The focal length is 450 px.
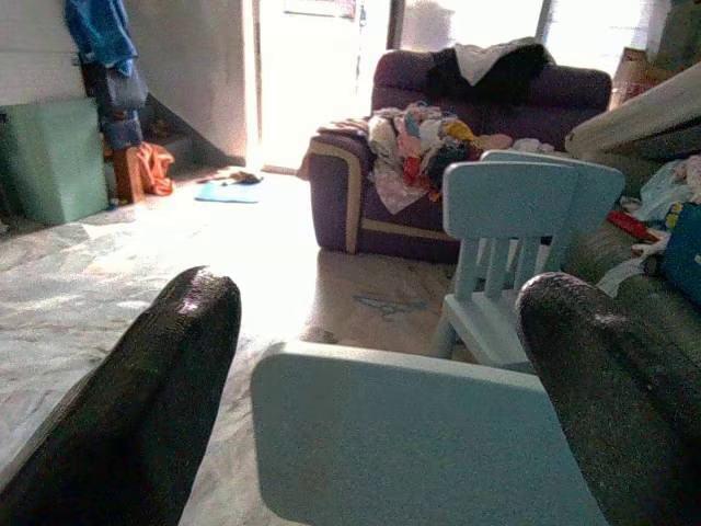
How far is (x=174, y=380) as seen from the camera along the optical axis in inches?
2.61

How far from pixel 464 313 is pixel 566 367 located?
1.108m

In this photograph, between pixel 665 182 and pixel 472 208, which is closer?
pixel 472 208

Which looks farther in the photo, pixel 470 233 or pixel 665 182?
pixel 665 182

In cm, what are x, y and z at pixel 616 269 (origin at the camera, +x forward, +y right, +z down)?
(116.4, 67.9, 1.4)

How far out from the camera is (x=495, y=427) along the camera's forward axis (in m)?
0.397

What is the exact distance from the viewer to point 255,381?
423 millimetres

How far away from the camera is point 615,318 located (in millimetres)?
76

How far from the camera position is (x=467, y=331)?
1.102 m

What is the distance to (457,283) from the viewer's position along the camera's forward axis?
1211 millimetres

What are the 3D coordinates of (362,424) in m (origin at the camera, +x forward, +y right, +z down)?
(0.414, 0.005, 0.149)

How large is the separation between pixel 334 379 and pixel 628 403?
14.04 inches

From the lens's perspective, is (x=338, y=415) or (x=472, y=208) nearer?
(x=338, y=415)

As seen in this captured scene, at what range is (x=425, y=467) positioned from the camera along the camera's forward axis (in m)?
0.417

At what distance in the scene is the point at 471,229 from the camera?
1.140 m

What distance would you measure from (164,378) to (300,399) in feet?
1.218

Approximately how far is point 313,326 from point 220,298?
1.492 metres

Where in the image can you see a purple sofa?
[333, 203]
